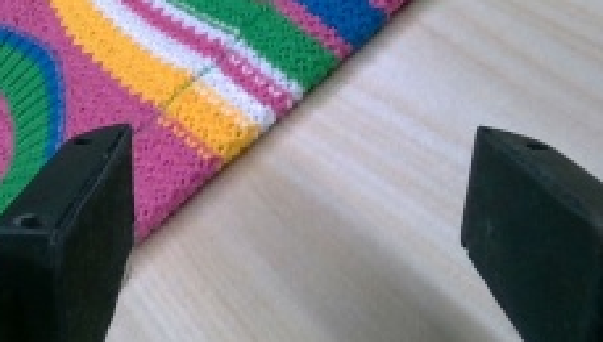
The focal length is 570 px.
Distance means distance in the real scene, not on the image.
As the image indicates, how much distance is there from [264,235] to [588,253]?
0.094 metres

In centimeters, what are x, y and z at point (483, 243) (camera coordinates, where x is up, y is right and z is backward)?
(-1.2, 2.9, -9.9)

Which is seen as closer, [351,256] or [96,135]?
[96,135]

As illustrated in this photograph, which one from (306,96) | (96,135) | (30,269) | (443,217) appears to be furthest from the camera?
(306,96)

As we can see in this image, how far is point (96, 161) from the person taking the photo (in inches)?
3.23

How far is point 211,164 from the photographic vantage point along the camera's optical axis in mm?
159

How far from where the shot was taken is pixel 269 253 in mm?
152

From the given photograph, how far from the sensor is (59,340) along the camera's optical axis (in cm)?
6.7

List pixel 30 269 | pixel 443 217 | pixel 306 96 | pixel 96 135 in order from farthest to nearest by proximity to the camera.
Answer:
1. pixel 306 96
2. pixel 443 217
3. pixel 96 135
4. pixel 30 269

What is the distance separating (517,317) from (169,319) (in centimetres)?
9.2

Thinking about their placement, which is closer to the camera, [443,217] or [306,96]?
[443,217]

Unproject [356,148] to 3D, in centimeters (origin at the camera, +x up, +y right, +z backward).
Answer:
(0.6, 1.5, -15.9)

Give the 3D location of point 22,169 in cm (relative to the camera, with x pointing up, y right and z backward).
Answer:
(0.0, -8.8, -17.3)

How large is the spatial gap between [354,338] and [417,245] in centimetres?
2.7

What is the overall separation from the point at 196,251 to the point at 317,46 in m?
0.067

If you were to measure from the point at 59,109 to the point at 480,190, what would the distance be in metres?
0.138

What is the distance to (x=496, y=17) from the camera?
0.547 ft

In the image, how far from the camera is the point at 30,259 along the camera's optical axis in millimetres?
64

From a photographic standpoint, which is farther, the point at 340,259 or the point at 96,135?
the point at 340,259

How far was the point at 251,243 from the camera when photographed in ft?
0.507

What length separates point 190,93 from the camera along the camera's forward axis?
0.169 metres

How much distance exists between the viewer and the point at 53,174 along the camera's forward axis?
0.254ft

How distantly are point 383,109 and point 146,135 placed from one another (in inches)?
2.73
